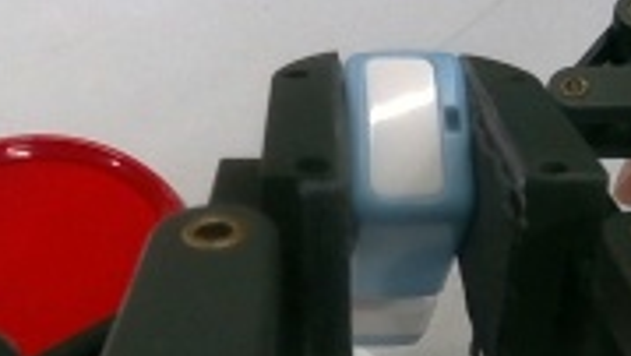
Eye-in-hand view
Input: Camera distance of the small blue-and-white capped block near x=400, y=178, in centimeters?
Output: Roughly 10.1 cm from the viewpoint.
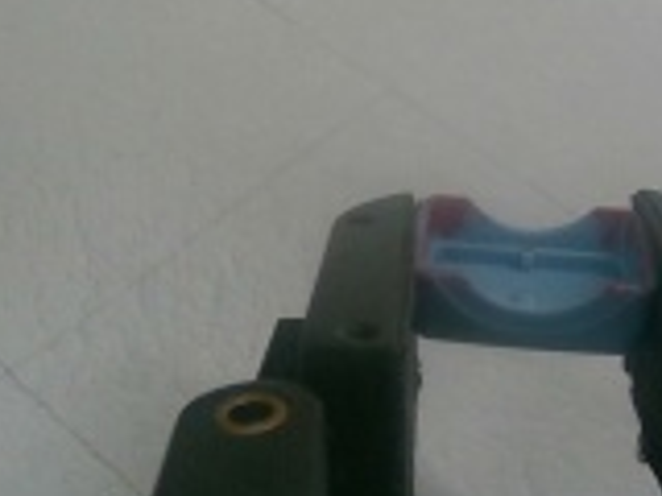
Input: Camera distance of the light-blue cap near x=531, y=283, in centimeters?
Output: Roughly 8.2 cm from the viewpoint.
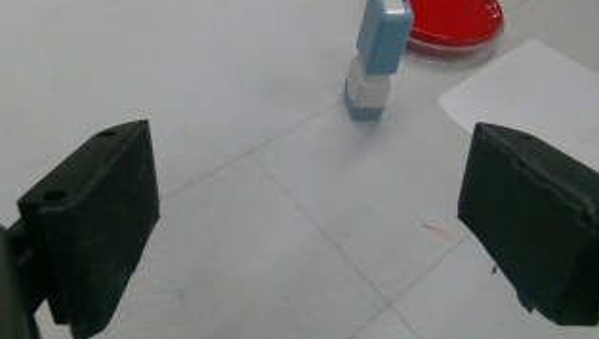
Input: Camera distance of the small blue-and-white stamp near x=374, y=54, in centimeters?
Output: Roughly 18.1 cm from the viewpoint.
